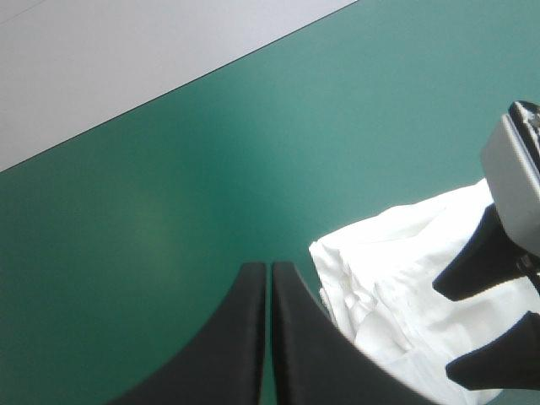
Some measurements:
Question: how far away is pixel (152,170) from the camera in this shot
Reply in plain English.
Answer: It's about 547 mm away.

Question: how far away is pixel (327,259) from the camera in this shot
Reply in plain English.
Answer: It's about 440 mm away.

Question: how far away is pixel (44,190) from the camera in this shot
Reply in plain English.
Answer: It's about 582 mm away.

